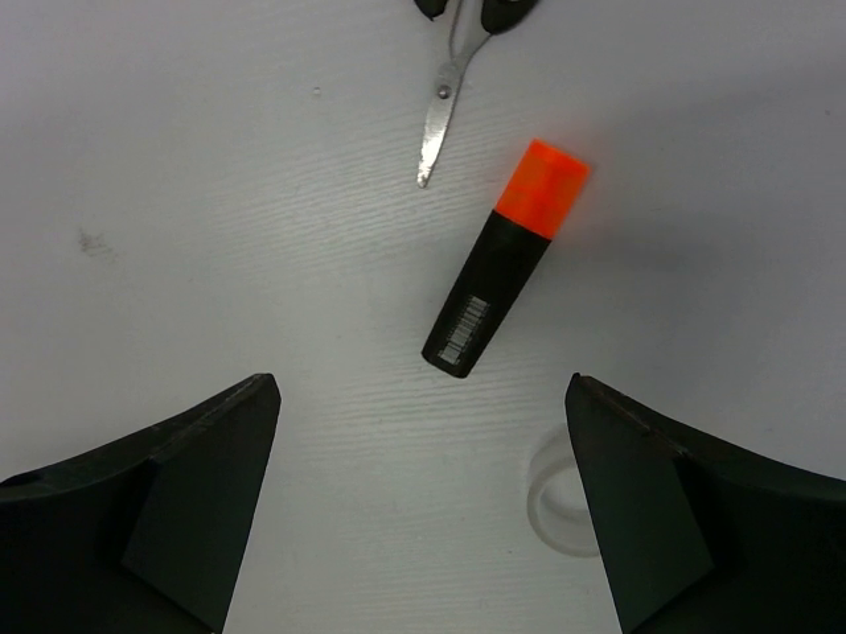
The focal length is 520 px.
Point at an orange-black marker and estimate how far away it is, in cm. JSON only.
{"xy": [547, 181], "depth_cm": 20.3}
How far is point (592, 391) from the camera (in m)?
0.126
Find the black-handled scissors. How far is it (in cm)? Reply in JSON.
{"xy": [451, 79], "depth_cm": 21.3}
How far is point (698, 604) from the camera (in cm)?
7.8
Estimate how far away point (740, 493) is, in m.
0.067
